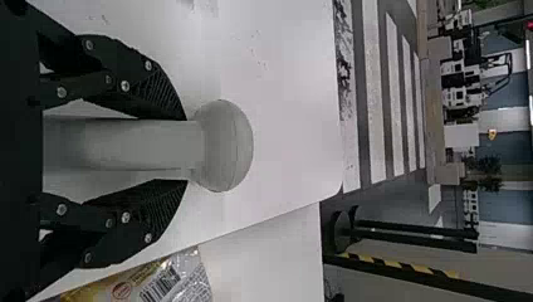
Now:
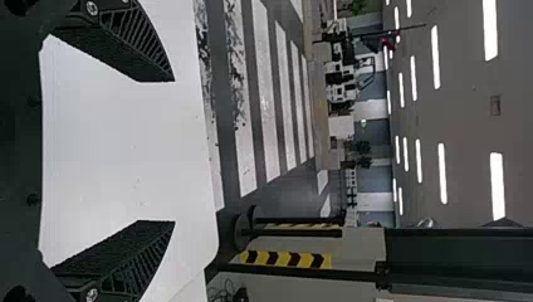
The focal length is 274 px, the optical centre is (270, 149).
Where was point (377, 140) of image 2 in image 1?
[512, 158]
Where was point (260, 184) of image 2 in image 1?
[364, 184]
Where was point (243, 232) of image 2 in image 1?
[343, 231]
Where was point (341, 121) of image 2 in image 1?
[461, 129]
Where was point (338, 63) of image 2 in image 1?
[459, 63]
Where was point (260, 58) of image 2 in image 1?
[369, 49]
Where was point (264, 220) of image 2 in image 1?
[368, 224]
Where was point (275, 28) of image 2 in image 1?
[386, 19]
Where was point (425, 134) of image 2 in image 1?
out of view
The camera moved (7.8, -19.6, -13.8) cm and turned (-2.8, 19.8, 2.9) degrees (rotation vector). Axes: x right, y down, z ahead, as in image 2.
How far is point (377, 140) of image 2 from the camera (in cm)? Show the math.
Match in image 1: (512, 158)
Lens distortion: small
Corrected for the turn = (512, 158) rotated by (2.8, -19.8, -2.9) degrees = (379, 136)
Parallax in y = 136 − 140 = -4 px, too small to triangulate
Depth ≈ 1411.6 cm
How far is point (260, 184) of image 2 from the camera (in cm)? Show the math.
Match in image 1: (364, 184)
Lens distortion: small
Corrected for the turn = (364, 184) rotated by (2.8, -19.8, -2.9) degrees = (267, 167)
Parallax in y = 167 − 184 = -17 px
Pixels from centre = 167 − 149 = 18 px
Depth = (focal length × move down − pixels from centre × move ahead) ÷ parallax = (274 × (-19.6) − 18 × (-13.8)) ÷ (-17) = (-5370.4 − (-248.4)) ÷ (-17) = -5122 ÷ (-17) = 301.3 cm
